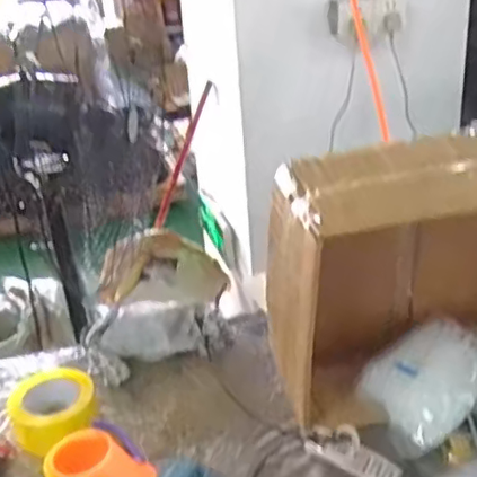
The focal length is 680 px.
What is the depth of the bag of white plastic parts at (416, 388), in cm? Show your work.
Edges: (362, 399), (466, 328)
True span ≈ 17.7 cm
Span in the image = √((466 − 362)² + (399 − 328)²) = 126 px
Depth = focal length × true span ÷ span in the image = 680 × 17.7 ÷ 126 = 95.5 cm
